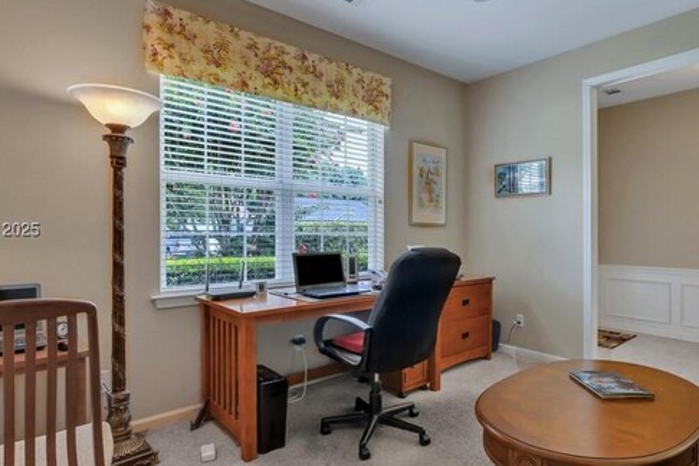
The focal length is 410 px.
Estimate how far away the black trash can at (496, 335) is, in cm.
384.0
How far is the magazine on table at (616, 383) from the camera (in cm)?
164.1
